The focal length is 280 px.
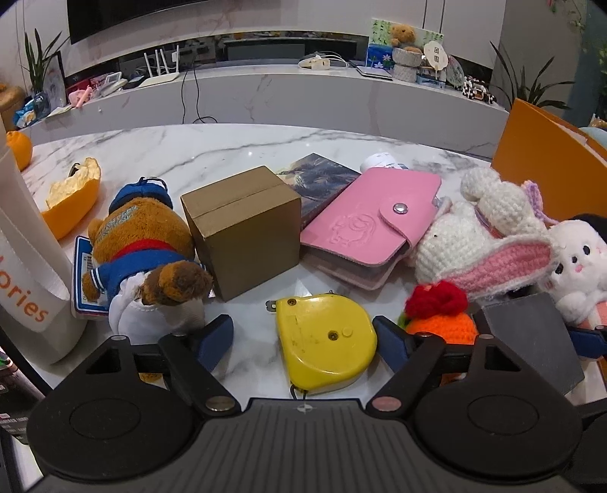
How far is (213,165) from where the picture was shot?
0.944 ft

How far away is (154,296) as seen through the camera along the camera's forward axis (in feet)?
0.324

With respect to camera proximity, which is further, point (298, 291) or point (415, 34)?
point (415, 34)

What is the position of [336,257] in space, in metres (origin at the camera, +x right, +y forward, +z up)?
(0.019, 0.177, -0.002)

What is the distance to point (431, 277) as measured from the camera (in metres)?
0.156

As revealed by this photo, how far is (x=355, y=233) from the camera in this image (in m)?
0.172

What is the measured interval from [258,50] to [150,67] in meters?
0.573

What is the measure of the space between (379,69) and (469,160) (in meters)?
1.149

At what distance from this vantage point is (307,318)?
140 mm

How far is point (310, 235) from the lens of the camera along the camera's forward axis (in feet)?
0.610

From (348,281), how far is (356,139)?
231mm

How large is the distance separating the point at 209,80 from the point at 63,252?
1183mm

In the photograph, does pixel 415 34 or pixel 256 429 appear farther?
pixel 415 34

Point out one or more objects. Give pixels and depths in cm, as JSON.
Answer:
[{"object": "brown cardboard box", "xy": [242, 231], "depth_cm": 14.5}, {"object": "crocheted orange", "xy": [441, 318], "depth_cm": 12.7}, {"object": "white crocheted bunny", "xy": [485, 227], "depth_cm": 15.4}, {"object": "pink snap wallet", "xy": [370, 223], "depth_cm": 17.5}, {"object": "yellow tape measure", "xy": [324, 343], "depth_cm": 13.3}, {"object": "marble table", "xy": [213, 152], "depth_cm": 30.9}]

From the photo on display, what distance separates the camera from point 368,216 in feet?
0.595

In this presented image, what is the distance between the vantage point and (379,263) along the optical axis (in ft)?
0.481

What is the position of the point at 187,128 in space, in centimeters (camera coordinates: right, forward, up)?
(-17.5, 36.5, 18.6)
